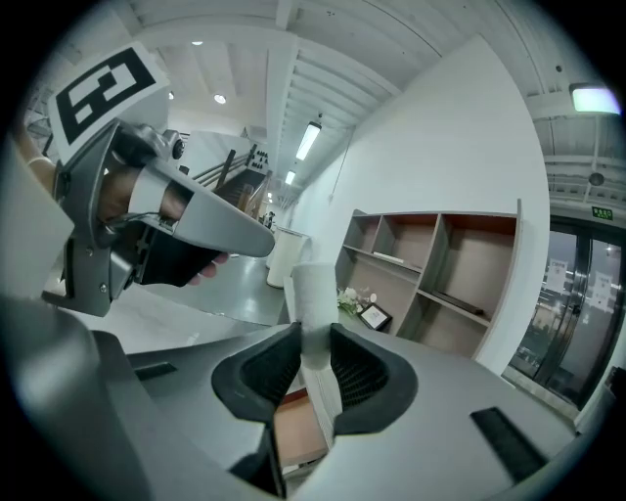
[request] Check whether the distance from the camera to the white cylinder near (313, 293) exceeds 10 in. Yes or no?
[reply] No
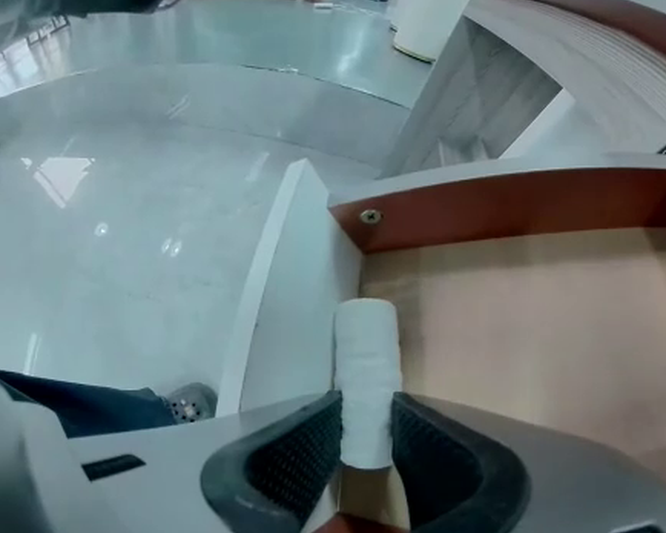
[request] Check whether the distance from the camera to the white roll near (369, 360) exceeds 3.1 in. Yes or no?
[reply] Yes
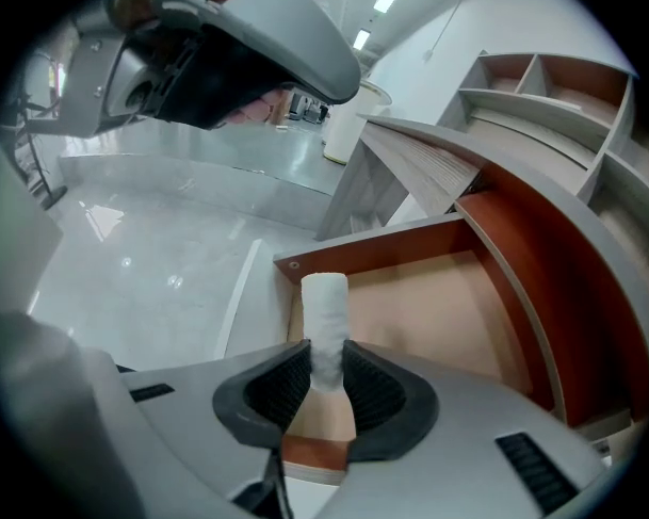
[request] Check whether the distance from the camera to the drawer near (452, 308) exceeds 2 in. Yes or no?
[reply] Yes
